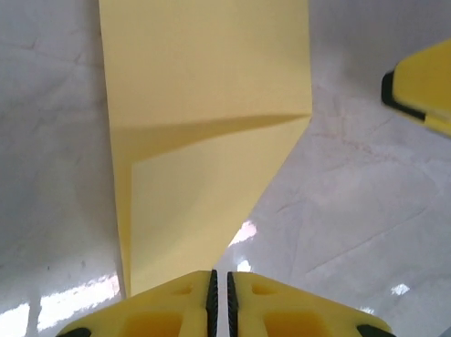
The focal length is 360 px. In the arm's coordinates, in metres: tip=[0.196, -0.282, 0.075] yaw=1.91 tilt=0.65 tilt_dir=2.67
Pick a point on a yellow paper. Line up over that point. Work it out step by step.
Yellow paper: pixel (204, 11)
Where the gripper would land: (150, 239)
Error right in the picture ≈ 0.025 m
Error up in the picture ≈ 0.094 m
Picture right, in the arm's axes = (cos(yaw), sin(yaw)) = (cos(1.91), sin(1.91)) = (-0.333, 0.943)
Picture up, in the arm's axes = (-sin(yaw), cos(yaw)) = (-0.943, -0.333)
Move = error right × picture right + error up × picture up = 0.025 × (-0.333, 0.943) + 0.094 × (-0.943, -0.333) = (-0.097, -0.008) m
Goal = tip + move = (0.196, -0.282) + (-0.097, -0.008) = (0.099, -0.290) m
Length of the move = √((-0.097)² + (-0.008)²) = 0.097 m
Lined up to begin with (within 0.02 m)? 0.097 ≥ 0.02, so no
